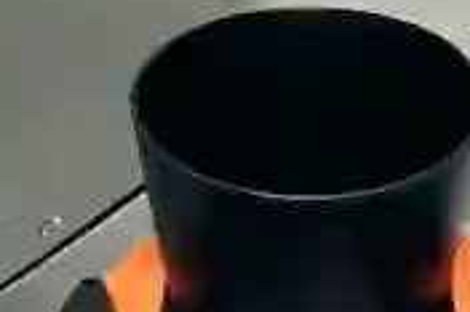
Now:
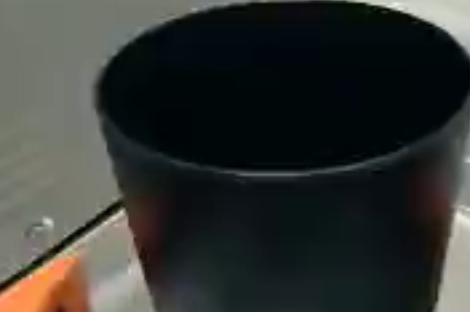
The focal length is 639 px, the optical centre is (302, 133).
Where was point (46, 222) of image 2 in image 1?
[56, 220]
